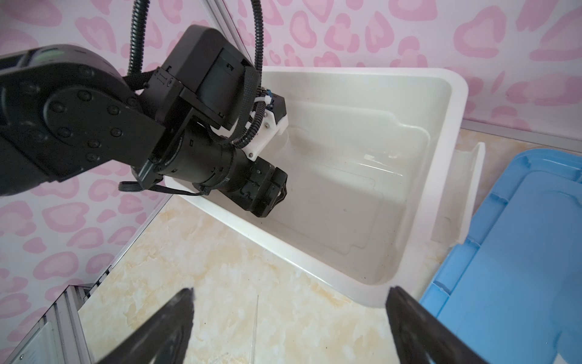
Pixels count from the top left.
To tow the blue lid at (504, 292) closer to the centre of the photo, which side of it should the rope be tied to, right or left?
left
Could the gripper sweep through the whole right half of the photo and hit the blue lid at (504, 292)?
yes
